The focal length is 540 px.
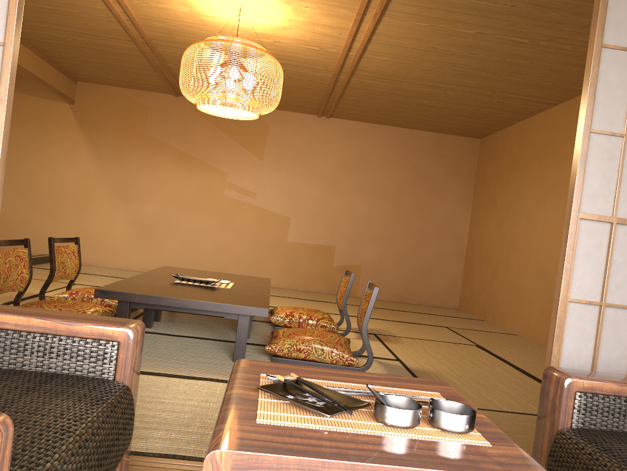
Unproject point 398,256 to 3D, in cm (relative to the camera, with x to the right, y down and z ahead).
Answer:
(124, 14, 786)

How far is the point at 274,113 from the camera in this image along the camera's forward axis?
766 centimetres

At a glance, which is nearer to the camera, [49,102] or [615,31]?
[615,31]

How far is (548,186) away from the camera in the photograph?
5.73 m

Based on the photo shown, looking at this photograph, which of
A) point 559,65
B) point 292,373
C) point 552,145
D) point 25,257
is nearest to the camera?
point 292,373

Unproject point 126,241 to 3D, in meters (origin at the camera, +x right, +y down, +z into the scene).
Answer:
(-2.61, -0.06, 7.57)

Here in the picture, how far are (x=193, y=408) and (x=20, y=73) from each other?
5193 mm

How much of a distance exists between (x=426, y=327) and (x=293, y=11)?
3.33m

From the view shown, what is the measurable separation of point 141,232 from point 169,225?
1.27 ft

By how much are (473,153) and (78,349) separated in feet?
24.0

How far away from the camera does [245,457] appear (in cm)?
77

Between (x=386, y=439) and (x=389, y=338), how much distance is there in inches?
156

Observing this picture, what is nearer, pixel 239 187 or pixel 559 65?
pixel 559 65

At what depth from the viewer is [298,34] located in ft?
15.2

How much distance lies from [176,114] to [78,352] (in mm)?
6689

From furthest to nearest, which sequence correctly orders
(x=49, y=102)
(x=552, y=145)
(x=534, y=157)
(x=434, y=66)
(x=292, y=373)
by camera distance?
(x=49, y=102), (x=534, y=157), (x=552, y=145), (x=434, y=66), (x=292, y=373)

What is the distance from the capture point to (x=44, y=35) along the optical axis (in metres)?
5.60

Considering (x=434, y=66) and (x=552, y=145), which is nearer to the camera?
(x=434, y=66)

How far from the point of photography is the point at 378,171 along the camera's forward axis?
25.6 feet

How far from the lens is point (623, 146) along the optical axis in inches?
74.2

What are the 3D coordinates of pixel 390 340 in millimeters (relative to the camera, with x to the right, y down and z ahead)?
(663, 807, 4682)

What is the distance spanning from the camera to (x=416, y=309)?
23.9 ft

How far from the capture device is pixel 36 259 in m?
6.86
